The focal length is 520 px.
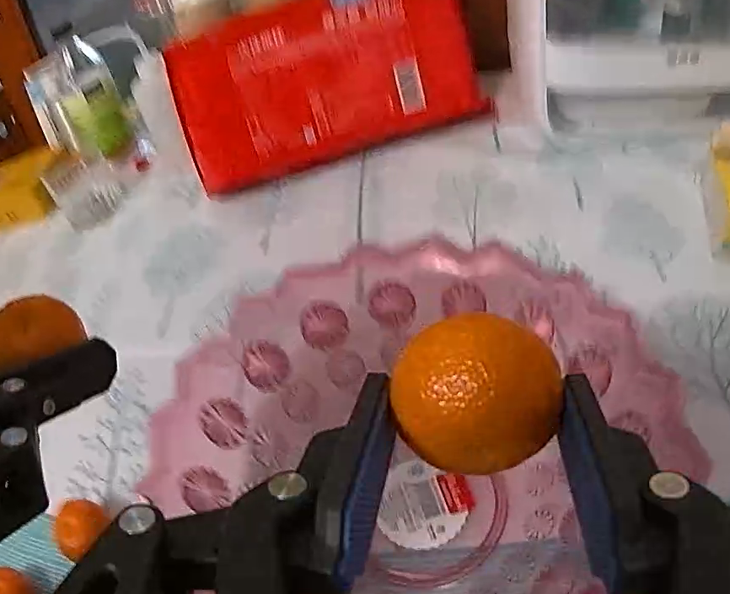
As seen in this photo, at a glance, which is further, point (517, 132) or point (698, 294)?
point (517, 132)

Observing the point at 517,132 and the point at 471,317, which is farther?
the point at 517,132

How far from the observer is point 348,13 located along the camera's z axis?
404 mm

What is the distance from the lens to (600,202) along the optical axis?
38.3 centimetres

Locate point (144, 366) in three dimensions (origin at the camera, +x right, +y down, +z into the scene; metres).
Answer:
(-0.178, 0.057, 0.384)

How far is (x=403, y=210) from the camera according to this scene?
428 millimetres

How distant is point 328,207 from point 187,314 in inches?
6.05

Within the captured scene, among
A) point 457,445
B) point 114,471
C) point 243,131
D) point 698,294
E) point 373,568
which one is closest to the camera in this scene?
point 457,445

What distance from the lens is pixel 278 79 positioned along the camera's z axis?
42.4 centimetres

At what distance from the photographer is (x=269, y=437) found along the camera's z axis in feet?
0.957

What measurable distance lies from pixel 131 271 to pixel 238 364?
0.768 feet

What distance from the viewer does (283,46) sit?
411mm

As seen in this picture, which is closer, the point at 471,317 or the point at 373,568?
the point at 471,317

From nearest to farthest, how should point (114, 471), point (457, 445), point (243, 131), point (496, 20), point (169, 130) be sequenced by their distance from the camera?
point (457, 445)
point (114, 471)
point (243, 131)
point (496, 20)
point (169, 130)

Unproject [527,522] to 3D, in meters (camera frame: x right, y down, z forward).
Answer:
(0.080, 0.121, 0.245)

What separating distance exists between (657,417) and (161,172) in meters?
0.557

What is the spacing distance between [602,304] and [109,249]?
18.44 inches

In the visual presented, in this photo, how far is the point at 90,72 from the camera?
1.734 ft

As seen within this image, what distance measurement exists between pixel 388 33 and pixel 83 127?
0.398 m

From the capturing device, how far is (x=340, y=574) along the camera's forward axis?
0.236 ft

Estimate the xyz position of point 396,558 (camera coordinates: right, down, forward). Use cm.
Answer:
(1.1, 14.1, 25.4)

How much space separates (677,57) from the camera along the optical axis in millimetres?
323

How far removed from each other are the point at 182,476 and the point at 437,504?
138 millimetres
